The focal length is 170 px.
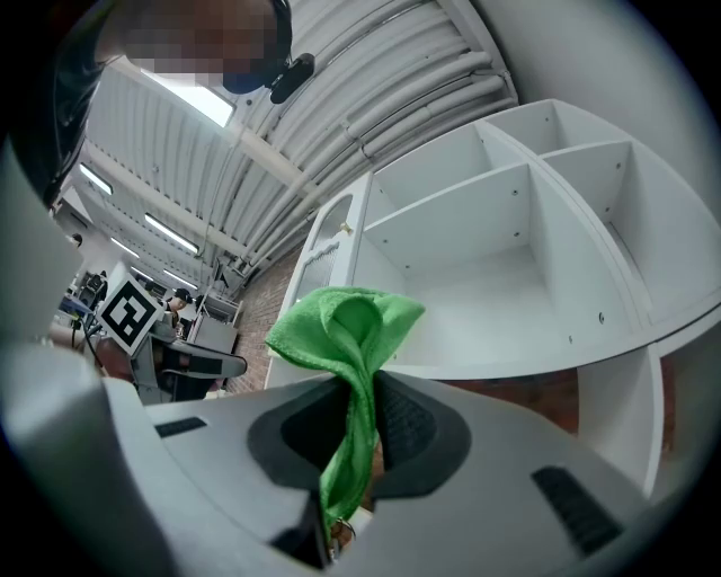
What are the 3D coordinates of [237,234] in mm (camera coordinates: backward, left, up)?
(-2592, 2250, 952)

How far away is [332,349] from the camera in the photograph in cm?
9.8

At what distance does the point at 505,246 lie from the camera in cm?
36.9

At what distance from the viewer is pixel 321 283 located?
42.3cm

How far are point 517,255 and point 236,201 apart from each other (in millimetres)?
2942

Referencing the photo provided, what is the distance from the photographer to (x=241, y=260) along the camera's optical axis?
256.7cm

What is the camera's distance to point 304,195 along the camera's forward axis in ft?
4.876

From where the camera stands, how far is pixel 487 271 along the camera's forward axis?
39.9 cm

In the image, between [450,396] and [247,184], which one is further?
[247,184]

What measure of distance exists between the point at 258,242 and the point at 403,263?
94.46 inches

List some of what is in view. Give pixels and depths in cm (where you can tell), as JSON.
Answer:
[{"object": "white shelf", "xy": [496, 304], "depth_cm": 35.3}, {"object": "cloth", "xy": [344, 326]}]

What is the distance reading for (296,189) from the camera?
4.357 ft

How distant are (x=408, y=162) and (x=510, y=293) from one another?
0.521 m

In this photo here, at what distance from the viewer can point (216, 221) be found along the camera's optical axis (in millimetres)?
2283

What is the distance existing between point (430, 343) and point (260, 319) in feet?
6.089

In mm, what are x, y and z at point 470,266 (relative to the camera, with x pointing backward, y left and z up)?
(-437, -308, 61)

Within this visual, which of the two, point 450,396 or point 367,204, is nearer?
point 450,396

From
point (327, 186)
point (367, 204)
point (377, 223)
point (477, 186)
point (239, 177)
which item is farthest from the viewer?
point (239, 177)
